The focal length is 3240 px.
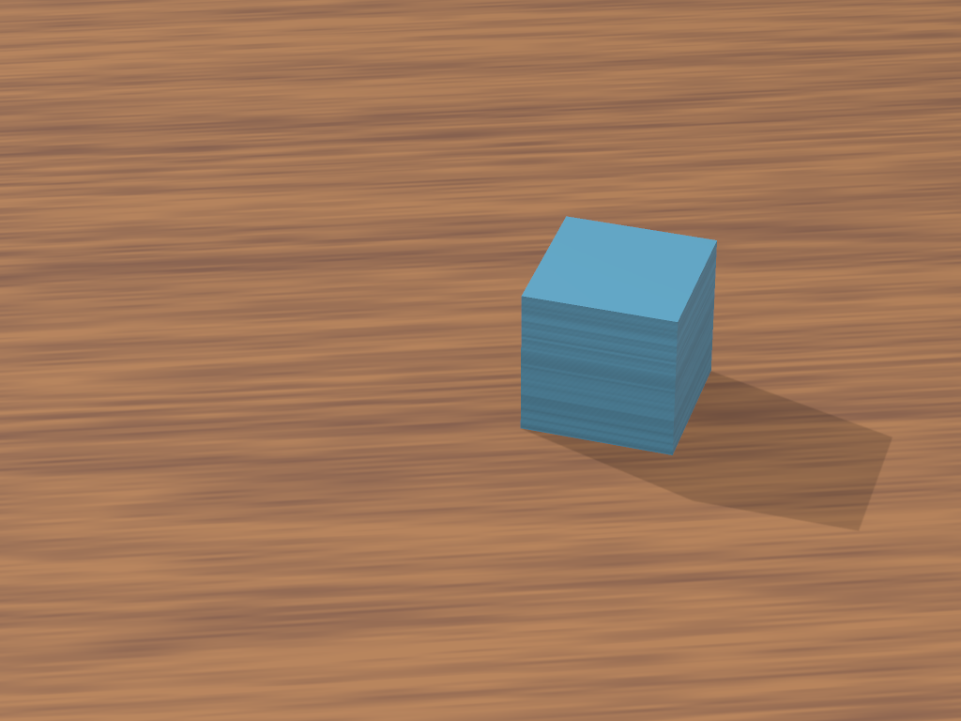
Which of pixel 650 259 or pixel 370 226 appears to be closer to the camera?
pixel 650 259

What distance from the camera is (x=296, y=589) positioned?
2.305 ft

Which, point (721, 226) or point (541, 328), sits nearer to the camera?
point (541, 328)

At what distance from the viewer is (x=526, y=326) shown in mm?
737

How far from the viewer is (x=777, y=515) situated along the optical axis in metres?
0.72

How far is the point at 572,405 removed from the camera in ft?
2.44

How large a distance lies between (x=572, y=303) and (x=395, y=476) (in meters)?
0.06

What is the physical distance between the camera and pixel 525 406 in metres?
0.75

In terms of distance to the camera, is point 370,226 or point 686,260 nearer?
point 686,260

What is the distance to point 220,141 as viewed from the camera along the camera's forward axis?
86.5cm

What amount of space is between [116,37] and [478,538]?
257mm

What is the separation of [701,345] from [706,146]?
0.12 m

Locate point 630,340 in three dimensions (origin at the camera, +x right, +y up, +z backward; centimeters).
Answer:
(3.4, 0.5, -73.0)

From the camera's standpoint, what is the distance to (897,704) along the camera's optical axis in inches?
26.38

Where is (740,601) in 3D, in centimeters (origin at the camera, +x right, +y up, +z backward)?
(5.6, -5.2, -69.9)

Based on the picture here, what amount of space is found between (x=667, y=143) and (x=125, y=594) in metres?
0.23

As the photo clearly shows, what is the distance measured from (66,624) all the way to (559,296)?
134 millimetres

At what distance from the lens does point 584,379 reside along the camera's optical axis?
0.74 metres

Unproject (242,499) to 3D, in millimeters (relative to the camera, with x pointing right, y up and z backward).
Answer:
(-54, -31, -730)

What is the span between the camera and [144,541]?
71.7 centimetres

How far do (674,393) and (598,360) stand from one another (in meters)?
0.02
